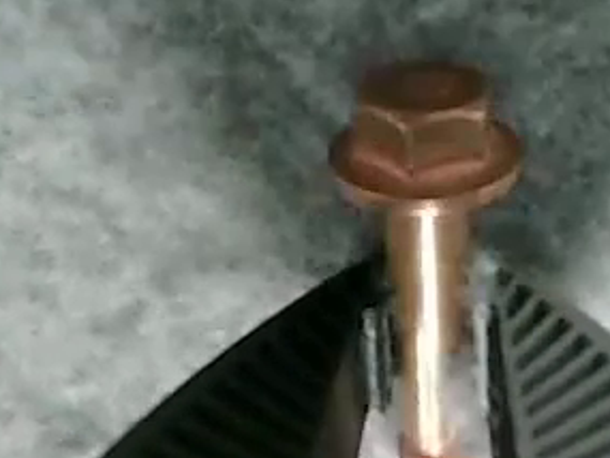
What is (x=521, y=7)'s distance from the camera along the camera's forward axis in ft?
0.331

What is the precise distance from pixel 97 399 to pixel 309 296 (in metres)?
0.033

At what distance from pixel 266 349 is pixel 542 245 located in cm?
3.5

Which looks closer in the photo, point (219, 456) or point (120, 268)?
point (219, 456)

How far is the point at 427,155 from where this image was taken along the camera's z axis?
10.2 cm

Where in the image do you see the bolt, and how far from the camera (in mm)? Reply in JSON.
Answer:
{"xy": [427, 242], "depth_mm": 108}

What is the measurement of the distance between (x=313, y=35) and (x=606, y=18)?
0.032 m

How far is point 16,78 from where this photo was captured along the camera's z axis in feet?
0.373

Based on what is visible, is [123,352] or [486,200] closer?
[486,200]

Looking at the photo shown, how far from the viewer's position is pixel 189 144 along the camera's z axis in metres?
0.115

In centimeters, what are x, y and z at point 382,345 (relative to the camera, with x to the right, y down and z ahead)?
(1.0, 1.4, 12.0)

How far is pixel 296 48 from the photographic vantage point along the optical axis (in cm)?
10.7

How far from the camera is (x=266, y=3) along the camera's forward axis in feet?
0.344

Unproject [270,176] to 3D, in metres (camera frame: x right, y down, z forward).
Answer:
(-0.004, -0.006, 0.115)

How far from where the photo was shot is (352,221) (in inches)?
4.59

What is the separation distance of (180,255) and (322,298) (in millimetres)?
18

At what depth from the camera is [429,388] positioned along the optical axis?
0.119 m

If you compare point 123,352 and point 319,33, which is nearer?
point 319,33
